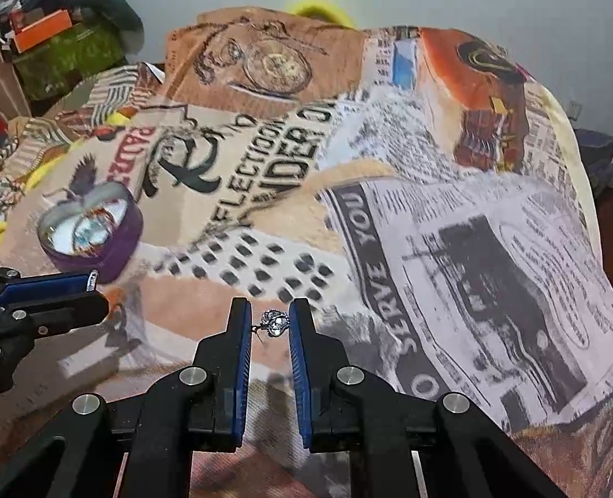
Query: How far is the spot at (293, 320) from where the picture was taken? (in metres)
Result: The depth is 0.112 metres.
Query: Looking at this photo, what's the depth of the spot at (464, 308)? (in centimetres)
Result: Approximately 21.6 centimetres.
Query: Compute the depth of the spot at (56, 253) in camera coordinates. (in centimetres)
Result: Roughly 23.7 centimetres.
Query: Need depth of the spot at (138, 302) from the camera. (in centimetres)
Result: Somewhere near 19.7 centimetres.
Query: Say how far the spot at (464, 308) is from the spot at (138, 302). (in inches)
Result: I'd say 8.4 inches.
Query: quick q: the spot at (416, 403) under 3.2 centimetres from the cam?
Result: no
